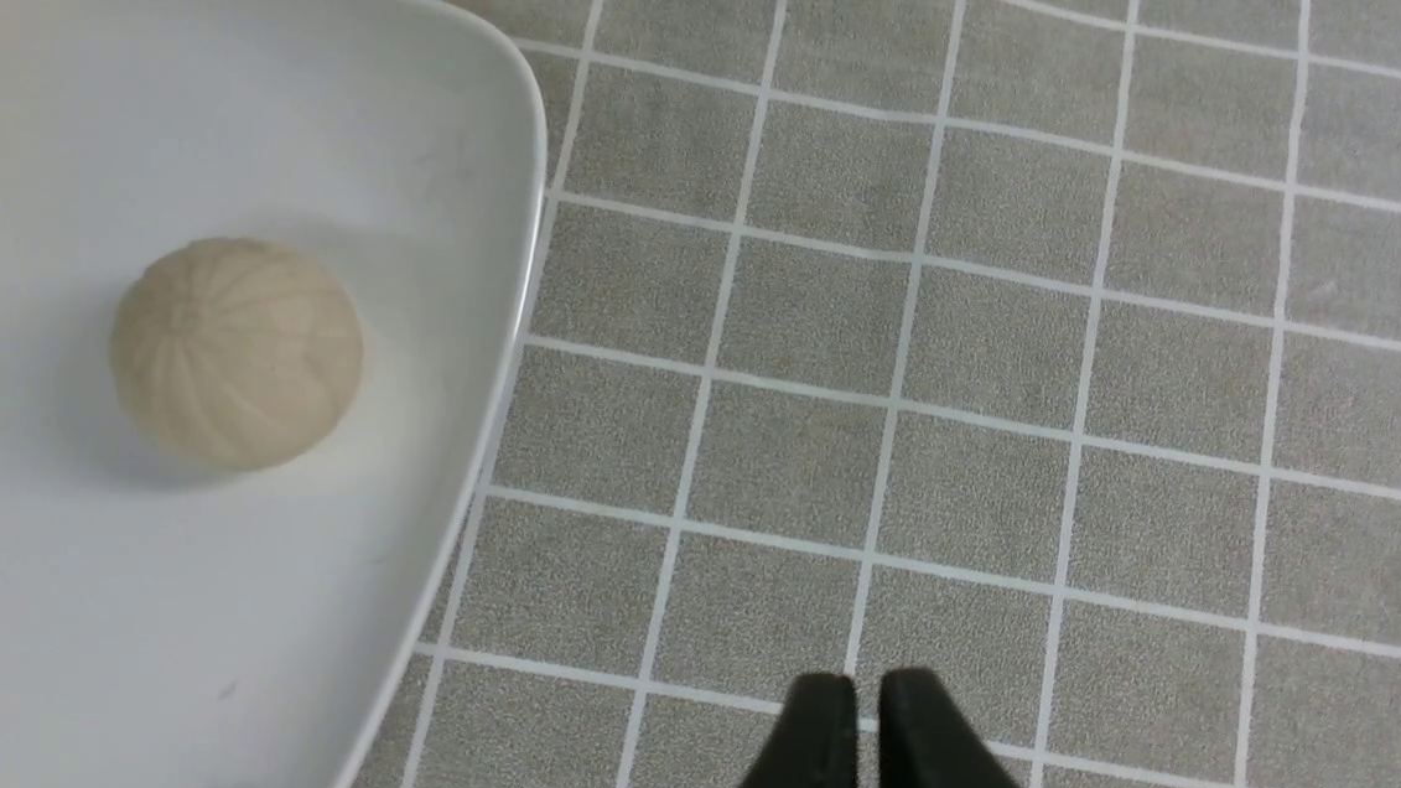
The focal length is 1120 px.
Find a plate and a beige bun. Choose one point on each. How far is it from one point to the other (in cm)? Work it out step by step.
Plate: at (409, 519), depth ≈ 26.9 cm
Beige bun: at (237, 351), depth ≈ 24.2 cm
Offset in the image plane ≈ 4.6 cm
Depth offset = 26.9 - 24.2 = 2.7 cm
Distance = sqrt(offset in the image plane^2 + depth offset^2) = sqrt(4.6^2 + 2.7^2) = 5.3 cm
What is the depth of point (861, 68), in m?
0.314
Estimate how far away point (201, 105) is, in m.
0.291
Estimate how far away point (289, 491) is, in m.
0.271
